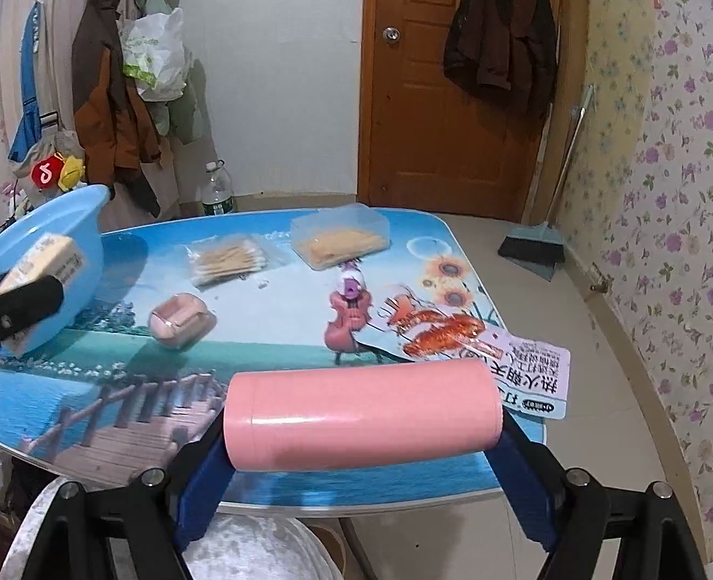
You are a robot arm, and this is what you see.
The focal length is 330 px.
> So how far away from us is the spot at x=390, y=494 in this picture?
It's 0.151 metres away.
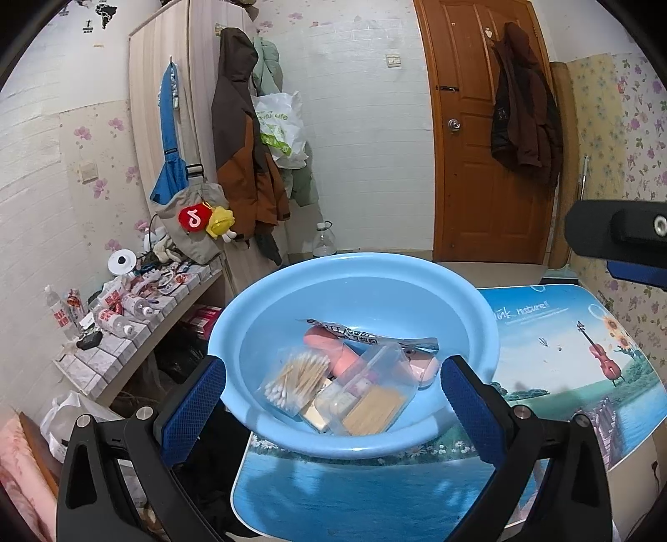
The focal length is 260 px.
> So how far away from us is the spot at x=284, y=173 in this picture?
It's 1.115 metres away.
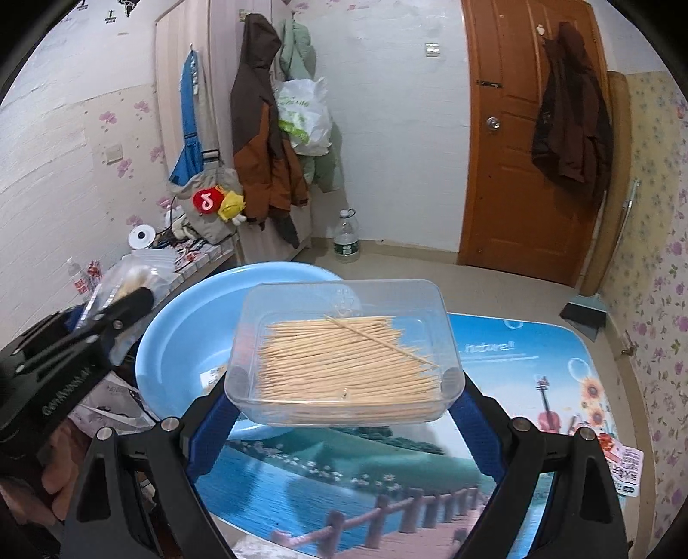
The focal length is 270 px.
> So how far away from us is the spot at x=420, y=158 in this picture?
It's 1.294 metres away.
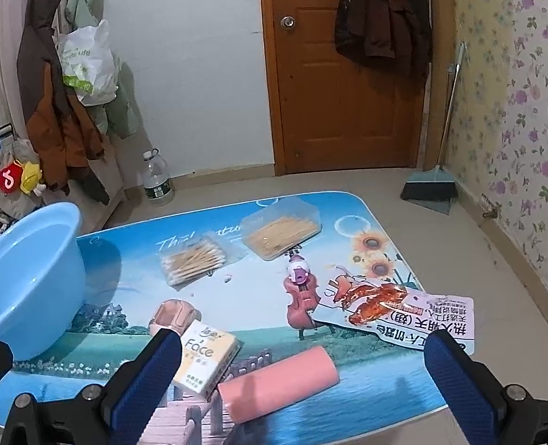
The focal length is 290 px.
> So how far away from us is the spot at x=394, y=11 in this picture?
It's 1.001 metres away.
